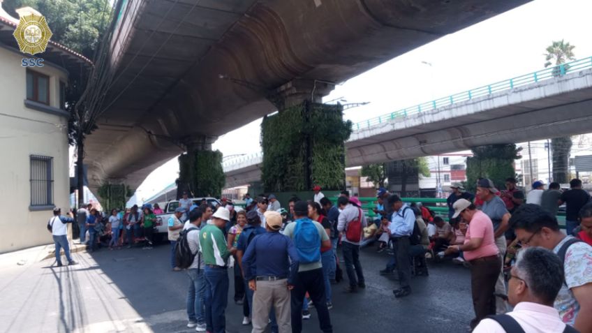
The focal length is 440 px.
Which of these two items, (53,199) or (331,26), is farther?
(53,199)

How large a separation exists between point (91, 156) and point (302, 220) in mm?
51137

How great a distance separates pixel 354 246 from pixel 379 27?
5790 millimetres

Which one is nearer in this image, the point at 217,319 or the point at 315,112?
the point at 217,319

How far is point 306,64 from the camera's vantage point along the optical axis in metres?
14.1

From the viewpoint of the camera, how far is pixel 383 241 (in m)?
12.7

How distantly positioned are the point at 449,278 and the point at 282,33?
29.1 feet

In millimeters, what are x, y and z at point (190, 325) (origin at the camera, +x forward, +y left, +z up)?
(6910, 1671, -2515)

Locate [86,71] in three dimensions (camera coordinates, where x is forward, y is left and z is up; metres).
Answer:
(22.27, 10.64, 4.83)

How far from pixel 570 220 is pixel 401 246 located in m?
4.09

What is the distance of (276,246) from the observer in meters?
5.43

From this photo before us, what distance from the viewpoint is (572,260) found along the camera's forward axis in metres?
2.76

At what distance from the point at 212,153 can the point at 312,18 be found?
17.2 meters

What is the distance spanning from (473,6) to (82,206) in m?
18.4

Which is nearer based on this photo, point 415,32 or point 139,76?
point 415,32

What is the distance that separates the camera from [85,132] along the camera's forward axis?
24125 mm

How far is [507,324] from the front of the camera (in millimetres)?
1957

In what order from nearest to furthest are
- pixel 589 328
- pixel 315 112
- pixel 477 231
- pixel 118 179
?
pixel 589 328 → pixel 477 231 → pixel 315 112 → pixel 118 179

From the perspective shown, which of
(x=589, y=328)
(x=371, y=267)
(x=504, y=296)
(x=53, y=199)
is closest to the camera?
(x=589, y=328)

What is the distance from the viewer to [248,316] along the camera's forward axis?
7.09 metres

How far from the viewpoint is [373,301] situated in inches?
313

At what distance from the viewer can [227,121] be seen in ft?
79.1

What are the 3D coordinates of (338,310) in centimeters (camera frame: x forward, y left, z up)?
(753, -73, -248)
